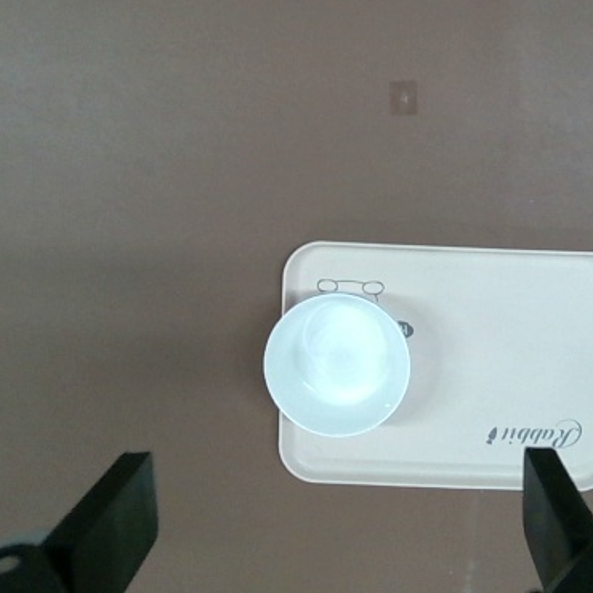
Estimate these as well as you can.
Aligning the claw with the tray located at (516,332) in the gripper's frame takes 13.2cm to the right and 6.8cm down.
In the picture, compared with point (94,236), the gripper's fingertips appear lower.
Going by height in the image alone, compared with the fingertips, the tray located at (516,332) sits higher.
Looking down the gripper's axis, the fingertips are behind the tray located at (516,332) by 39.2cm.
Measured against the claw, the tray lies right.
